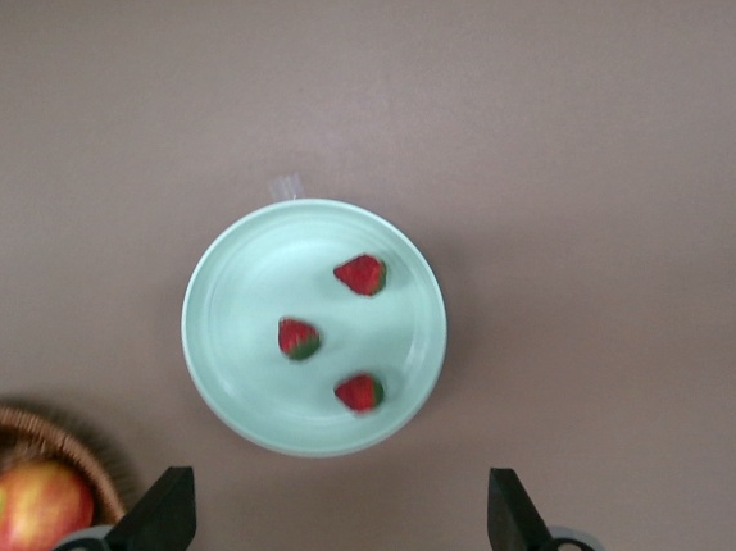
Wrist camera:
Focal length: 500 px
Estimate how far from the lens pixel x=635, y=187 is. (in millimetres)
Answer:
Approx. 387 millimetres.
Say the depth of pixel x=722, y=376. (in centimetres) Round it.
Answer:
Approx. 41 centimetres.
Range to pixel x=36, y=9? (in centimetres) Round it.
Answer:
Approx. 36 centimetres.
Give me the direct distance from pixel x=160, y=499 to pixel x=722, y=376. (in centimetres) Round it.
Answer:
Approx. 46 centimetres.
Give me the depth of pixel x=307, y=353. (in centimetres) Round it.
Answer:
Approx. 38 centimetres.
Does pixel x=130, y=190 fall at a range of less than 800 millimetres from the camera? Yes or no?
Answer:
Yes.
